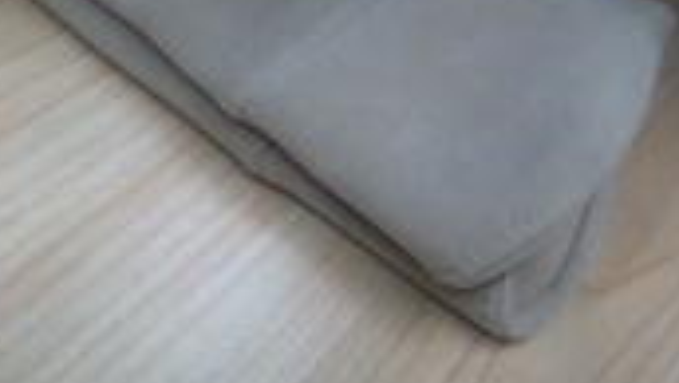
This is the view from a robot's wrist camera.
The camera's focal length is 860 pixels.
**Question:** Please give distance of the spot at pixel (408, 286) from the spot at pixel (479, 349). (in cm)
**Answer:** 1.7 centimetres.

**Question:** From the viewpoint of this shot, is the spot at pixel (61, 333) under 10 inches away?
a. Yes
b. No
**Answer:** a. Yes

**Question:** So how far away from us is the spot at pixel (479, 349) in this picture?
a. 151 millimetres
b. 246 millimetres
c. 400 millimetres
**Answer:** a. 151 millimetres

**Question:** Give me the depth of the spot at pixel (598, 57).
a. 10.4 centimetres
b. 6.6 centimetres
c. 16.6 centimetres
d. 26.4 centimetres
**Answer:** c. 16.6 centimetres

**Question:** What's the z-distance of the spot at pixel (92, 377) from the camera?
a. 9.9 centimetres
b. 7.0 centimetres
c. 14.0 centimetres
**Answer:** c. 14.0 centimetres

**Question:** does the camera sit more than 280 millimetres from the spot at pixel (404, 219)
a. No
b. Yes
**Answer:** a. No

